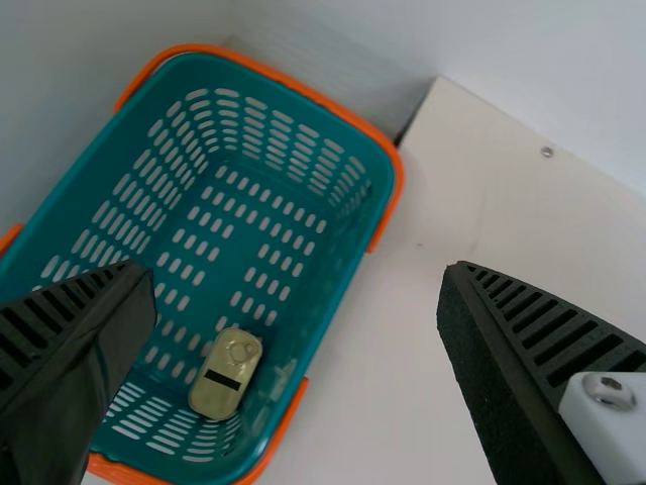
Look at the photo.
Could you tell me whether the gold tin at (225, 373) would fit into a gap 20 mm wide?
no

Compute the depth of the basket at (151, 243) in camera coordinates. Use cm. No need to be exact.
around 51 cm

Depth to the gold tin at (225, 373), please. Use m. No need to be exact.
around 0.46 m

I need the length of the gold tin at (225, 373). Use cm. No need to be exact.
around 10 cm

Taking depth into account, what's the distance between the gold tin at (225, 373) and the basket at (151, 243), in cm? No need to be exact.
around 19 cm

